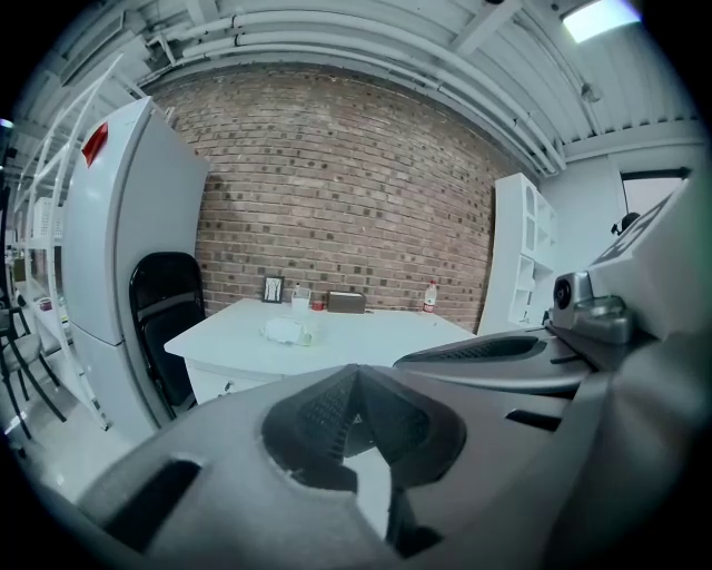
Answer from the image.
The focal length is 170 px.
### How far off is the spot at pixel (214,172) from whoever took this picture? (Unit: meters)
around 0.722 metres

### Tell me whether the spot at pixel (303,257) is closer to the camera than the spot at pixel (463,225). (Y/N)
Y

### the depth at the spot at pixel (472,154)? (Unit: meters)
around 1.084 metres

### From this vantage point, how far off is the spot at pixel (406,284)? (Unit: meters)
around 1.079 metres

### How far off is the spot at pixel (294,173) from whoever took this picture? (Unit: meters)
around 0.838 metres

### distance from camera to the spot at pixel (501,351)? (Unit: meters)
around 0.083 metres

